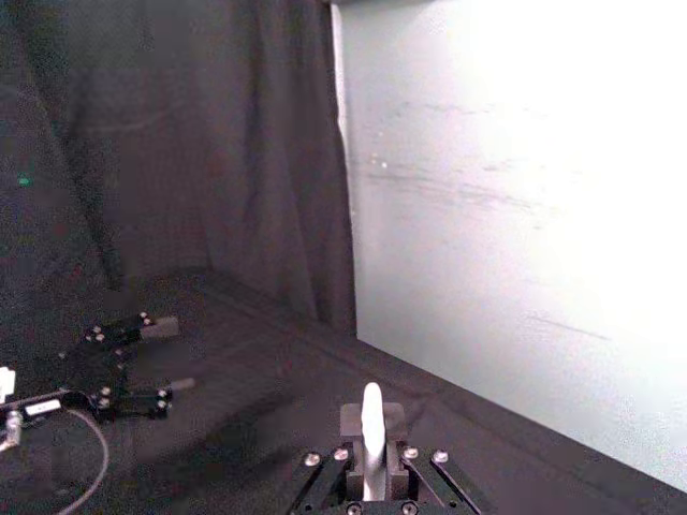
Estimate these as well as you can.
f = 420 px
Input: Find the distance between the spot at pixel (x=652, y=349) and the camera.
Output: I'd estimate 61.6cm.
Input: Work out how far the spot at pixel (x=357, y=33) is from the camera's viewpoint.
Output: Somewhere near 78.7cm.
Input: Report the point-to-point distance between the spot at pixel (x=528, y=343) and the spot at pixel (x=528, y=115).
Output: About 38.9cm apart.
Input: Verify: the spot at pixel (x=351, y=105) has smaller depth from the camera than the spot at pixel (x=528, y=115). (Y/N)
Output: N
